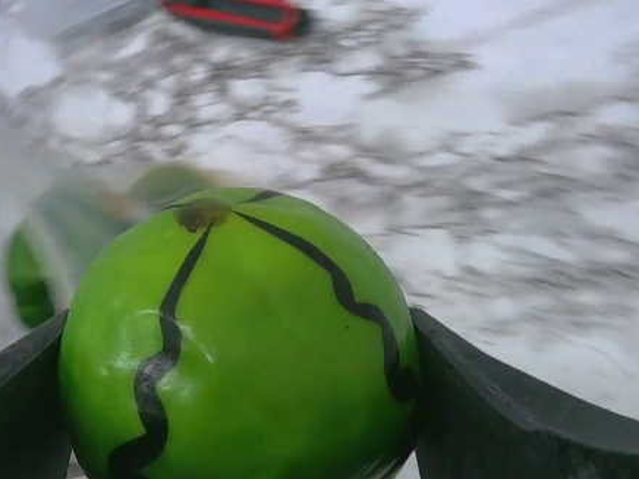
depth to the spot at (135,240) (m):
0.112
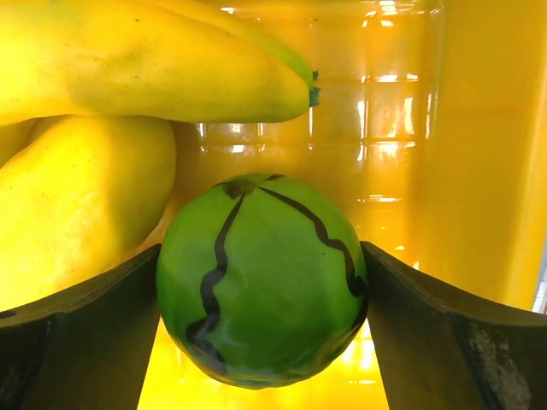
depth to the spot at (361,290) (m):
0.110
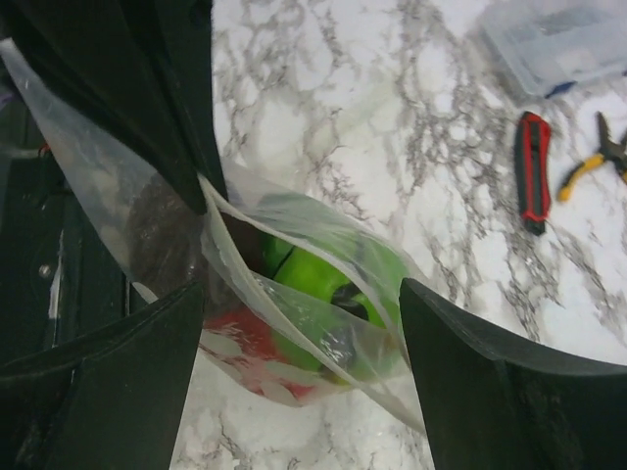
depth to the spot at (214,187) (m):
0.153
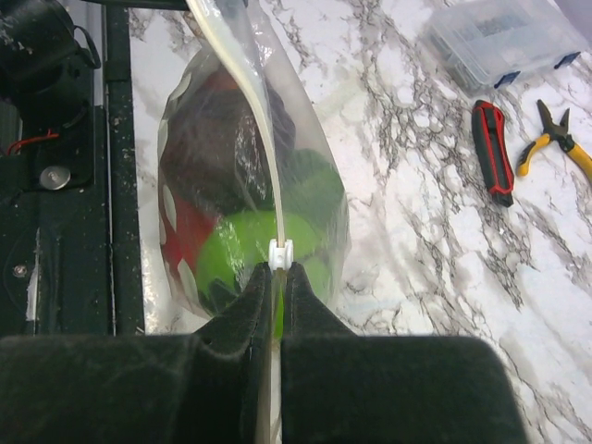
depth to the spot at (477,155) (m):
0.462
